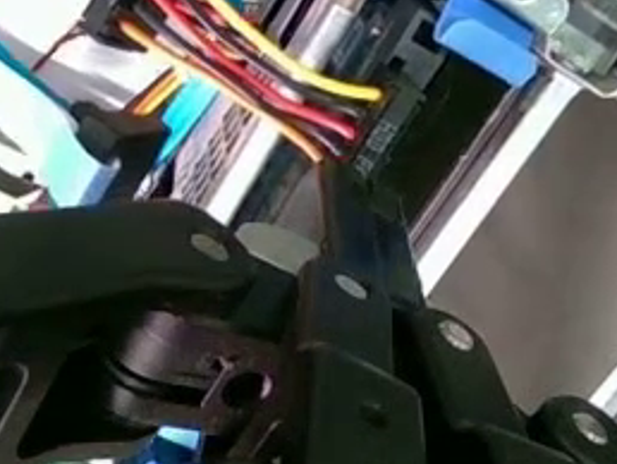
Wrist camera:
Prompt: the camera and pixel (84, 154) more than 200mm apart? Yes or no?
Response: No.

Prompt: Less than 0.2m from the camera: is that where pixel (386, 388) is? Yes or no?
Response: Yes.

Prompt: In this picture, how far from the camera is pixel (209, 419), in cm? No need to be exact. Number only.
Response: 11

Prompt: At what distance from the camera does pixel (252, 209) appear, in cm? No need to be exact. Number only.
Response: 18

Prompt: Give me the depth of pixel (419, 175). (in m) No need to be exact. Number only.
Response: 0.17

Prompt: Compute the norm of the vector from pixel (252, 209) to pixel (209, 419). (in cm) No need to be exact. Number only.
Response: 7

